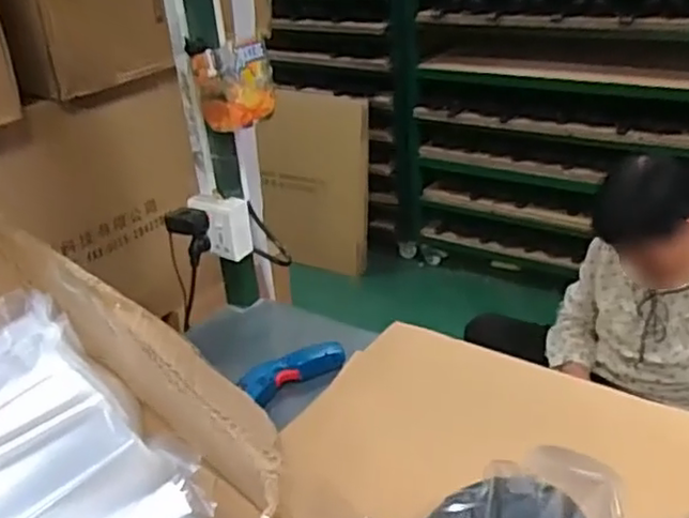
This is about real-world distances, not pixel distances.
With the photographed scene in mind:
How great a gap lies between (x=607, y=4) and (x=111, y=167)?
1565 millimetres

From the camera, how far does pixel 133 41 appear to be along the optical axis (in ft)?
3.932

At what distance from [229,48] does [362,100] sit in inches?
62.16

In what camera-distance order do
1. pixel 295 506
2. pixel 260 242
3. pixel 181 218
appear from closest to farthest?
1. pixel 295 506
2. pixel 181 218
3. pixel 260 242

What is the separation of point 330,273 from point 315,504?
206.4cm

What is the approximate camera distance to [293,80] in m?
2.418

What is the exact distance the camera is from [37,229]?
1.208 metres

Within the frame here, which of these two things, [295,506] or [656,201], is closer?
[295,506]

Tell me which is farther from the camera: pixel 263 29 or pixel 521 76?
pixel 521 76

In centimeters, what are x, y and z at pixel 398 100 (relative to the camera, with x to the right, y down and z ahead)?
(19.0, -56.0, 246.5)

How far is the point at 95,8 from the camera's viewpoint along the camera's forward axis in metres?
1.113

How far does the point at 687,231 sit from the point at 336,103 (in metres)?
1.391

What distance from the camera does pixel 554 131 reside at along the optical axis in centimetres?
225.1

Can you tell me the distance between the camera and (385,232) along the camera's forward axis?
8.935ft

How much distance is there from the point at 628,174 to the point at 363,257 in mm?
1532

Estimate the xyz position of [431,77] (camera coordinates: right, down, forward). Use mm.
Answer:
(295, -613, 2366)

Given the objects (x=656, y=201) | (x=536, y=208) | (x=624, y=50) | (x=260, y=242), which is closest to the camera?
(x=260, y=242)

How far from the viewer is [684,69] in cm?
202.8

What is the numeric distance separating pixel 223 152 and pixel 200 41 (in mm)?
161

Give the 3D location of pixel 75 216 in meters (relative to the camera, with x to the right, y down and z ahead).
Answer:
(-0.479, -0.075, 1.245)

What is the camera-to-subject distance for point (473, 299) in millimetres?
2683

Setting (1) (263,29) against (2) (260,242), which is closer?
(2) (260,242)

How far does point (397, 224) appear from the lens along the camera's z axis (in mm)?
2687
